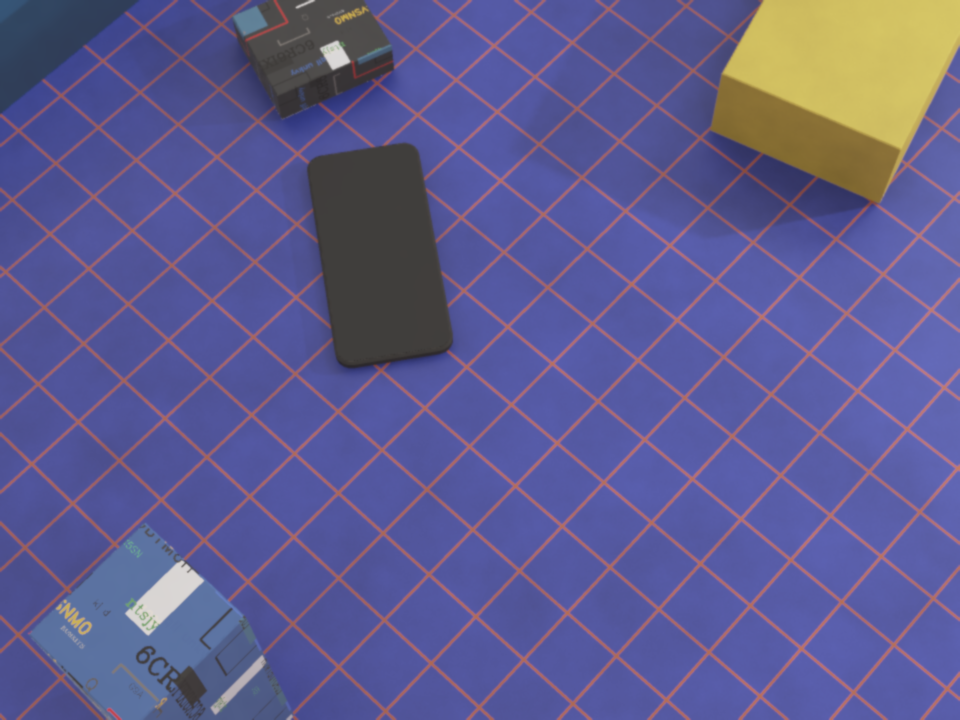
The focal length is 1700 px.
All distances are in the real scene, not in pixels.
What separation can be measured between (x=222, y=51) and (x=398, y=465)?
325 millimetres

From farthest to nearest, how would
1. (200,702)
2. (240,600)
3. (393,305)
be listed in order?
1. (393,305)
2. (240,600)
3. (200,702)

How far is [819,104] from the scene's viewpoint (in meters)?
1.044

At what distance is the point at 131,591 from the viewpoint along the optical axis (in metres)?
0.784

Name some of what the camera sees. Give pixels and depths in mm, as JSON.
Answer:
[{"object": "phone", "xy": [379, 256], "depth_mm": 1070}]

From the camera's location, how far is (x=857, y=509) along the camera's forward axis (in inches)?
39.49

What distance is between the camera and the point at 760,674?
0.962m

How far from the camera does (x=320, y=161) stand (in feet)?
3.608

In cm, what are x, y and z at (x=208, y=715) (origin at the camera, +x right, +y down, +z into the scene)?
(-13.3, 17.4, 83.1)

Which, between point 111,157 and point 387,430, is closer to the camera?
point 387,430

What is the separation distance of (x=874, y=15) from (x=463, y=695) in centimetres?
49.4

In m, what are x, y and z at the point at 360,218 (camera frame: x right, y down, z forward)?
(-0.076, -0.090, 1.081)

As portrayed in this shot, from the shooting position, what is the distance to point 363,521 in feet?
3.295

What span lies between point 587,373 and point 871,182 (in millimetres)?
220

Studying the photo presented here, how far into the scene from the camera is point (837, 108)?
104.3 cm

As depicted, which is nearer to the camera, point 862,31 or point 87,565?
point 87,565

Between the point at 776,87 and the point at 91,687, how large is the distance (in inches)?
21.87

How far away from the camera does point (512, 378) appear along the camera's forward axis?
1042mm
